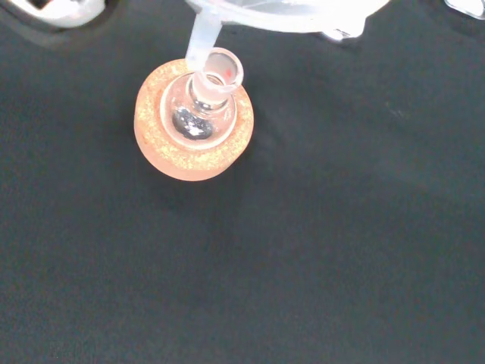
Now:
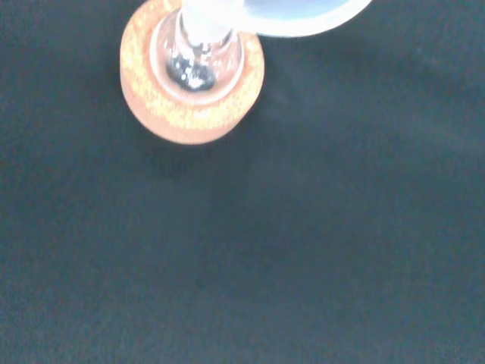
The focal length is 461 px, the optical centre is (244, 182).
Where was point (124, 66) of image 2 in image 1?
[138, 119]
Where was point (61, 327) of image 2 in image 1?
[79, 335]
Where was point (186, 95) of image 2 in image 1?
[188, 143]
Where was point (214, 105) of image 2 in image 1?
[212, 150]
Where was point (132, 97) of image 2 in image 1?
[144, 143]
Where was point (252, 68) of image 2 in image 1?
[244, 120]
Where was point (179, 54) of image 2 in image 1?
[184, 110]
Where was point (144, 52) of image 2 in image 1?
[155, 108]
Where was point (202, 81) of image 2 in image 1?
[202, 131]
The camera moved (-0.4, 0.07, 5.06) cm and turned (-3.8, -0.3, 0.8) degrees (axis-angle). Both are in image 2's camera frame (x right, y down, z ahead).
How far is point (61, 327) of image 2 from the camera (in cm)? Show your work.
Same point in image 1: (79, 335)
Lens distortion: small
With the camera's turn undone = (79, 335) rotated by (3.8, 0.3, -0.8) degrees = (87, 304)
Parallax in x = 87 - 61 = 26 px
Pixels from centre = 87 - 244 = -157 px
Depth = (focal length * move right - pixels from centre * move ahead) / parallax = (461 * (-0.4) - (-157) * 5.06) / 26 = (-184.4 - (-794.42)) / 26 = 610.02 / 26 = 23.5 cm
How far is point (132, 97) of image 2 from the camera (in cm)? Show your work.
Same point in image 1: (144, 143)
Lens distortion: small
With the camera's turn undone = (144, 143) rotated by (3.8, 0.3, -0.8) degrees = (145, 113)
Parallax in y = 113 - 97 = 16 px
Pixels from centre = 113 - 182 = -69 px
Depth = (focal length * move down - pixels from centre * move ahead) / parallax = (461 * 0.07 - (-69) * 5.06) / 16 = (32.27 - (-349.14)) / 16 = 381.41 / 16 = 23.8 cm
